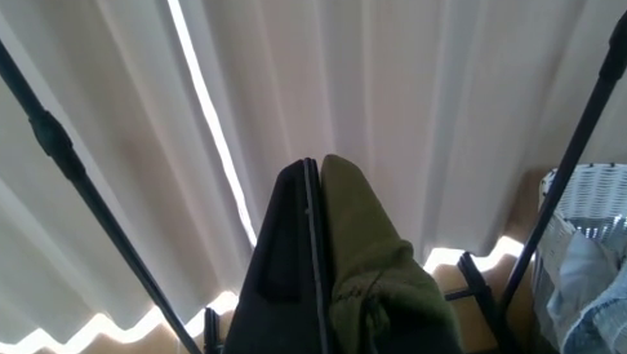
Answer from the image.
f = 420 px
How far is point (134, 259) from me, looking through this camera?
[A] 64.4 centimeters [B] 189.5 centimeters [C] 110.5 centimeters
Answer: A
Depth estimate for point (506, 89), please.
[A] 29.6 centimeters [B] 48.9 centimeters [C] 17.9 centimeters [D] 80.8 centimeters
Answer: D
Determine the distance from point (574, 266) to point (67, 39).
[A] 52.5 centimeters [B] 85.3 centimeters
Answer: B
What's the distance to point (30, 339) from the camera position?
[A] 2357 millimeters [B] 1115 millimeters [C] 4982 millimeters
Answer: B
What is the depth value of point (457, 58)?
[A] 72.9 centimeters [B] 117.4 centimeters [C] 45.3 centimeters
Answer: A
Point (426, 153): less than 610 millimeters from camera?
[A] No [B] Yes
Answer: A
